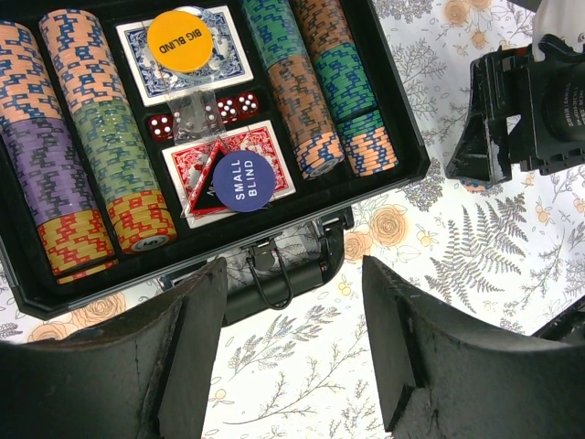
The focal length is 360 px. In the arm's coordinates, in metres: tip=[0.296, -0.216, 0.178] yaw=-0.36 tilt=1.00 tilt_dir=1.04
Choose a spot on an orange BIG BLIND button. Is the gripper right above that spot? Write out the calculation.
Orange BIG BLIND button: at (179, 37)
Where the gripper would land: (250, 264)
Offset right in the image ≈ -0.059 m
Offset up in the image ≈ 0.172 m
Image right, in the arm's axes = (cos(yaw), sin(yaw)) = (cos(-0.36), sin(-0.36)) = (0.936, -0.352)
Image up, in the arm's axes = (-sin(yaw), cos(yaw)) = (0.352, 0.936)
Move = offset right × image right + offset up × image up = -0.059 × (0.936, -0.352) + 0.172 × (0.352, 0.936) = (0.005, 0.182) m
Goal = tip + move = (0.296, -0.216) + (0.005, 0.182) = (0.301, -0.034) m
Length of the move = √(0.005² + 0.182²) = 0.182 m
Lined up (within 0.02 m)? 0.182 ≥ 0.02, so no
